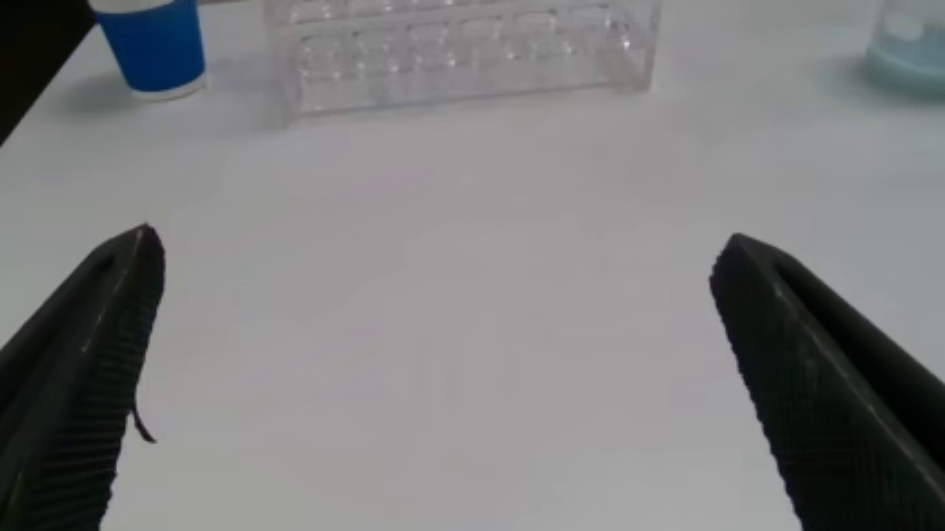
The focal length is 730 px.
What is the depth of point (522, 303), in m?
0.326
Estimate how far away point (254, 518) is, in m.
0.259
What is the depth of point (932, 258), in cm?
31.9
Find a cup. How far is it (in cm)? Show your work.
Pixel: (146, 5)
Edges: (103, 29), (198, 15)
Apparent size = √((198 − 103)² + (29 − 15)²) = 96 px
Physical size ≈ 6.4 cm
Distance = focal length × physical size ÷ apparent size = 730 × 6.4 ÷ 96 = 48.7 cm
